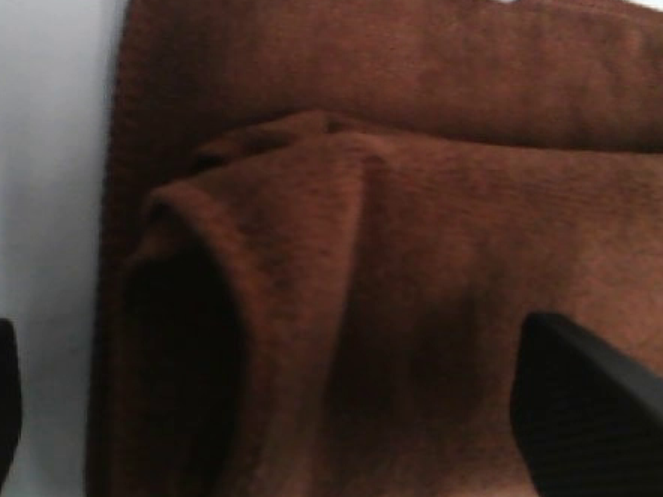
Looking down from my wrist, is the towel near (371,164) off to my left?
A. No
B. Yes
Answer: A
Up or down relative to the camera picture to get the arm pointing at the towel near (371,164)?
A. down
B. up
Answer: B
